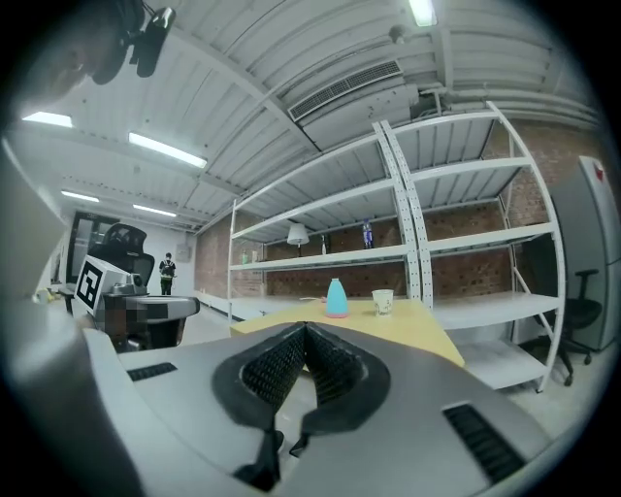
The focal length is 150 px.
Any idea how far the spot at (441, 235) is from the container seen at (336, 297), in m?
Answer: It comes to 1.288 m.
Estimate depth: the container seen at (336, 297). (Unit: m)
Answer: I'd estimate 0.509 m.
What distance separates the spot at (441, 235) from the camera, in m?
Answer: Its depth is about 1.056 m.
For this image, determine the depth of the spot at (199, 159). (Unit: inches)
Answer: I'd say 62.9 in.
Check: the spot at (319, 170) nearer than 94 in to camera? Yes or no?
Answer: Yes.
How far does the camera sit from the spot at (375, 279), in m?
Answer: 1.358 m or so.
